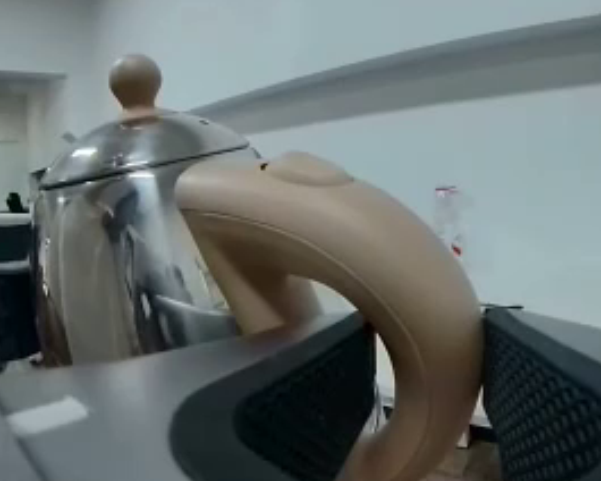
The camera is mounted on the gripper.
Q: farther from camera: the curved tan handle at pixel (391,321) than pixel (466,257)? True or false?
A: False
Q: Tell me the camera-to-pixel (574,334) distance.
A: 70 millimetres
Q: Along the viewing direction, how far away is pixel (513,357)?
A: 81 millimetres
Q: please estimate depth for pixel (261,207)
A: 106 millimetres
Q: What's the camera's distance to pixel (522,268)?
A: 901 millimetres
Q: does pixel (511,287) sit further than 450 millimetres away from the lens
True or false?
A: True
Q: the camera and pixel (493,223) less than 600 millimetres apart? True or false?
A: False
